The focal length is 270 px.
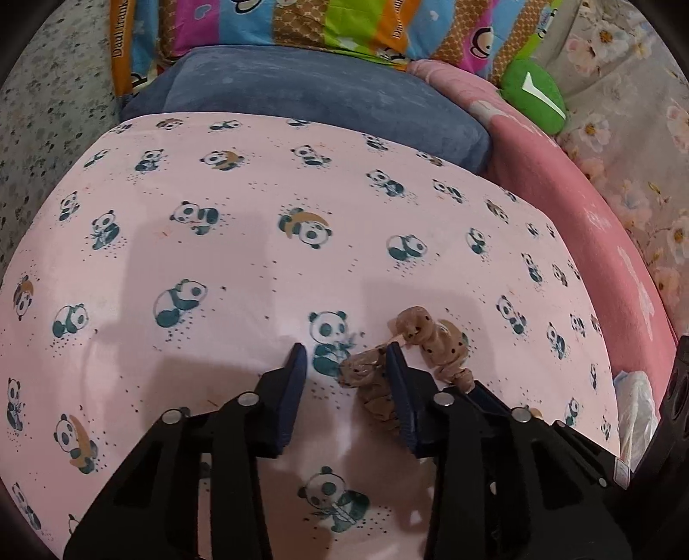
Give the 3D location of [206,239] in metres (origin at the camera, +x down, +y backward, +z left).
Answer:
(-0.024, -0.144, 0.085)

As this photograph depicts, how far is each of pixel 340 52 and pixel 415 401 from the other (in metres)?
0.836

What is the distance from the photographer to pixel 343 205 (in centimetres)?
18.9

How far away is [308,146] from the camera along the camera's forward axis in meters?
0.222

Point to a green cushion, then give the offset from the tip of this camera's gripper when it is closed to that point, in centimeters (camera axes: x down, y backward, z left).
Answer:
[534, 95], offset (-79.2, -54.3, -77.7)

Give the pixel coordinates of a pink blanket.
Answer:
(603, 259)

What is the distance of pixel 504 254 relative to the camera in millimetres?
220

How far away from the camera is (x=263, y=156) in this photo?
0.201 metres

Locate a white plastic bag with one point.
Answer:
(633, 396)

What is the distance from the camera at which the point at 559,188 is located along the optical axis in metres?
0.393

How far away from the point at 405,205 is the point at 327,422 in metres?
0.171

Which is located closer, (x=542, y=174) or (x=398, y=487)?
(x=398, y=487)

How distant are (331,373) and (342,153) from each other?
7.64 inches

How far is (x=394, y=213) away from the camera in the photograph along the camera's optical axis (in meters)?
0.199

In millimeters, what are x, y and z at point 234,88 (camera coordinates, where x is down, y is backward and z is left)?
(-271, -278, 156)

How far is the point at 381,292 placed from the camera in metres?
0.158

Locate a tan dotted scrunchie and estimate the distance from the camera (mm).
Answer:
(435, 340), 139 mm

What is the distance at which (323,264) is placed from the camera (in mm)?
157

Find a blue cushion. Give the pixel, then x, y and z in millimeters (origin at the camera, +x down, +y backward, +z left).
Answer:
[323,95], at (-285, -337, 34)

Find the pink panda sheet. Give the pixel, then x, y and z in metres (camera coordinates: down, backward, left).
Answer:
(259, 259), at (-0.012, -0.148, 0.050)

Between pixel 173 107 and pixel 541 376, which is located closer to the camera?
pixel 541 376

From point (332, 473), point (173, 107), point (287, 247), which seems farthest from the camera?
point (173, 107)

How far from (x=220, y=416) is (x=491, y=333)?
0.566ft
